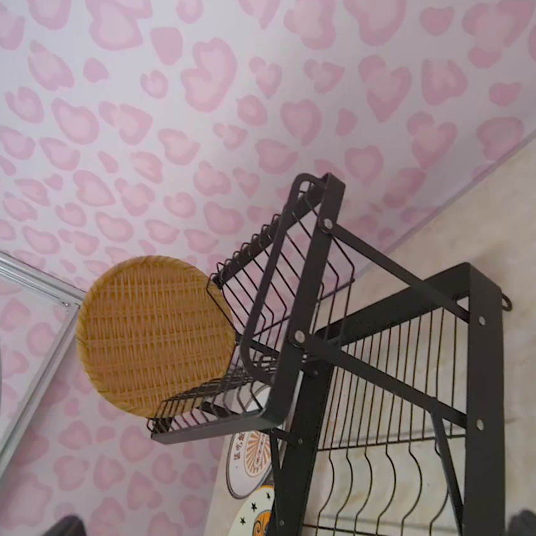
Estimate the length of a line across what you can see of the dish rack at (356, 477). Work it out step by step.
Actual span ~ 33.7 cm
Edges: (149, 420), (503, 427)
Span in pixels = sqrt((503 - 149)**2 + (427 - 420)**2) = 354 px
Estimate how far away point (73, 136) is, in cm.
67.7
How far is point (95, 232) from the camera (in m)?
0.823
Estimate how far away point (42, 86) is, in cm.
62.4
